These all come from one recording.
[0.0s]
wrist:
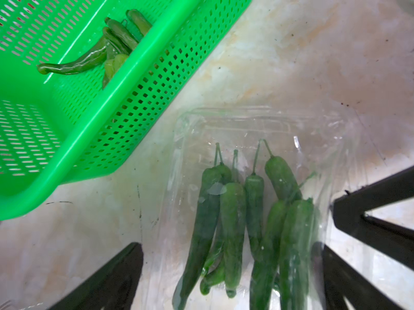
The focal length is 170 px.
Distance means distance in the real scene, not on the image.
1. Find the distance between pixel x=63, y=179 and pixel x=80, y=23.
26.2 centimetres
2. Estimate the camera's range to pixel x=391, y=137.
About 14.6 centimetres.
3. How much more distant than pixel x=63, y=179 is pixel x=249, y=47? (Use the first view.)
6.4 centimetres more distance.
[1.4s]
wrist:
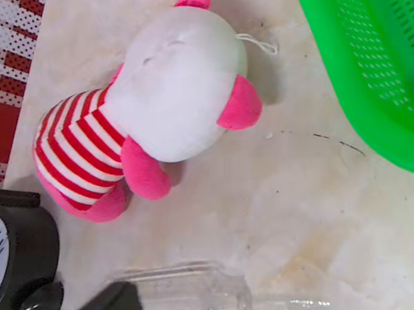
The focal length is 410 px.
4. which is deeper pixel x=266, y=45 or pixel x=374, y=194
Pixel x=266, y=45 is deeper.
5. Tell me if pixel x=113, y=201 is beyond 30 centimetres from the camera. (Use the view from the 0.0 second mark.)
Nope.
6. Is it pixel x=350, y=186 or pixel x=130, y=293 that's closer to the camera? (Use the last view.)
It looks like pixel x=130, y=293 is nearer.
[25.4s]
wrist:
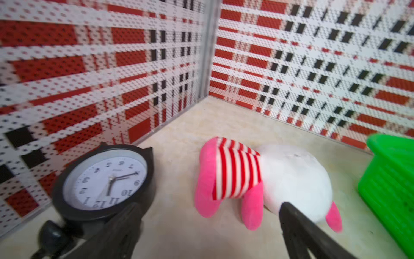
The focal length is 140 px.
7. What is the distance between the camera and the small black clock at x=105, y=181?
It's about 18.3 centimetres away.
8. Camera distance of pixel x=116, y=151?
21.5 centimetres from the camera.
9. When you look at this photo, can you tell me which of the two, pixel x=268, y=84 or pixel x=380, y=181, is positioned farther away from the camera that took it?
Probably pixel x=268, y=84.
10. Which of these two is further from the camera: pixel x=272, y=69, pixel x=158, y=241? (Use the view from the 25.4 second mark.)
My answer is pixel x=272, y=69.
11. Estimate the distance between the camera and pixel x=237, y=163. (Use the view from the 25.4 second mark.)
Depth: 18.5 centimetres.
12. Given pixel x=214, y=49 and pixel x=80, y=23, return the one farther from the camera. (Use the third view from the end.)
Pixel x=80, y=23 is further.
